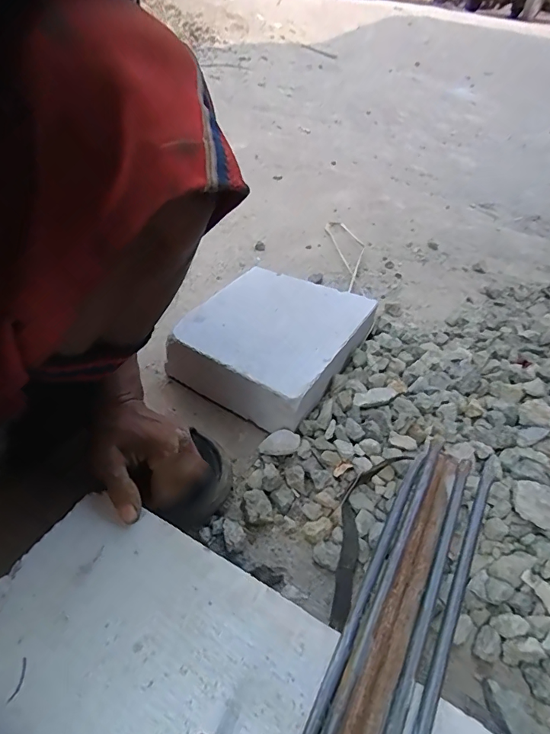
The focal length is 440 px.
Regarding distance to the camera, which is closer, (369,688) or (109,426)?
(369,688)

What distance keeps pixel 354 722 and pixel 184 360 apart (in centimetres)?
39.9

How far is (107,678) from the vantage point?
0.290m

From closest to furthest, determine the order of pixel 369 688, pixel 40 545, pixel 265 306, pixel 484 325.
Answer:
pixel 369 688 → pixel 40 545 → pixel 265 306 → pixel 484 325

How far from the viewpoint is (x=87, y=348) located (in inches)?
11.01

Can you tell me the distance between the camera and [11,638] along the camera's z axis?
0.996ft

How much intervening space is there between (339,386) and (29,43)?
0.491 m

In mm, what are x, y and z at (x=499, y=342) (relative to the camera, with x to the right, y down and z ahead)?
(351, -40, 694)

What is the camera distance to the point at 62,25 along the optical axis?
0.472 ft

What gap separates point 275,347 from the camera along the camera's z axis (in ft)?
1.809

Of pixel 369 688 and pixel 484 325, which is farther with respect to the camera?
pixel 484 325

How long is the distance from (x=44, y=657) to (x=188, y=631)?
92 mm

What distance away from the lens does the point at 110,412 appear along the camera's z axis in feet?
1.295

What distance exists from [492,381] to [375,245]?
0.479m

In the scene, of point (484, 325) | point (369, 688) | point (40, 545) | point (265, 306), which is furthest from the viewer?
point (484, 325)

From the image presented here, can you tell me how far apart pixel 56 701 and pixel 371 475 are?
0.326 m

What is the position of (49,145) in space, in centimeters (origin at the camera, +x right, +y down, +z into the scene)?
(-8.4, -8.2, 15.9)

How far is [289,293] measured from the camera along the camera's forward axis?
0.642 m

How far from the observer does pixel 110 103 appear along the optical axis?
152mm

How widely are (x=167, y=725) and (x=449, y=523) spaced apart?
0.791 feet

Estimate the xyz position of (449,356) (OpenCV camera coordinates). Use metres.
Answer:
(0.257, -0.017, 0.652)

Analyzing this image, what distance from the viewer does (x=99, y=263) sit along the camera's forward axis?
204 millimetres
